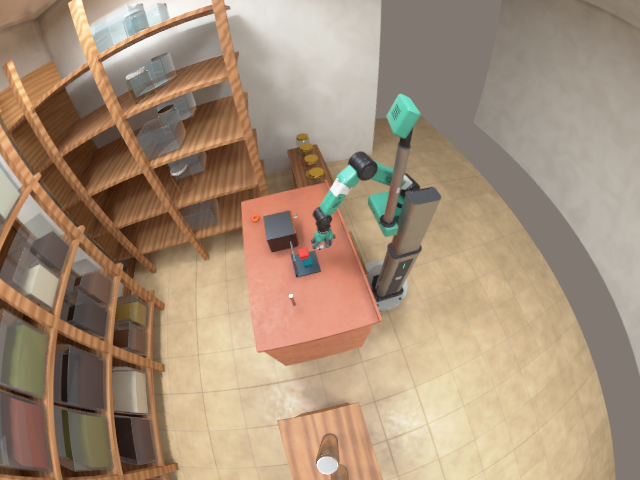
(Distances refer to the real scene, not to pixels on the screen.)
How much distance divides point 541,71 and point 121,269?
5.624 metres

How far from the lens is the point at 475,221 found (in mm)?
2519

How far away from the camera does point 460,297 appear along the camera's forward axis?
2016 mm

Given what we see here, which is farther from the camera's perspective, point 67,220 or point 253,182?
point 253,182

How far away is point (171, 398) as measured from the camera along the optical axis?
1.582 meters

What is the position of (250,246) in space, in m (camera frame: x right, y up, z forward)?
(-0.423, -0.040, 1.474)

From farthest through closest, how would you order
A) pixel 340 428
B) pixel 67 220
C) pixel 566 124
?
pixel 566 124
pixel 67 220
pixel 340 428

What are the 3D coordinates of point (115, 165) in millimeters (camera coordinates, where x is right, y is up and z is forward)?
(-1750, 638, 1553)

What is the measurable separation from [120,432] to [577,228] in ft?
18.857

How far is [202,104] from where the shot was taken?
6.619 ft

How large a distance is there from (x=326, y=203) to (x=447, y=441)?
1988mm

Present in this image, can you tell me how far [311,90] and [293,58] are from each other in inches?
16.88

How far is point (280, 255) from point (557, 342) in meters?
2.855

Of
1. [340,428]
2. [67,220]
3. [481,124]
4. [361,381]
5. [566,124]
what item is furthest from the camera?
[481,124]

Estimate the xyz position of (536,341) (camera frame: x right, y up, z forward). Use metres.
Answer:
(2.122, -0.995, 1.633)

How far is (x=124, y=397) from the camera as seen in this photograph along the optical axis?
4.088 feet

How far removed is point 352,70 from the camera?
2244 millimetres

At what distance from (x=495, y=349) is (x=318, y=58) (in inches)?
128.52

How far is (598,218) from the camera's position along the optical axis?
1.836 meters

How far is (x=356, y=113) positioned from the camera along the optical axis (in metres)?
2.707

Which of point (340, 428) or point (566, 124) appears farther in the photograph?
point (566, 124)

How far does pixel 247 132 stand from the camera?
1.470 metres

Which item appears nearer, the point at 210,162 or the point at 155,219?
the point at 210,162
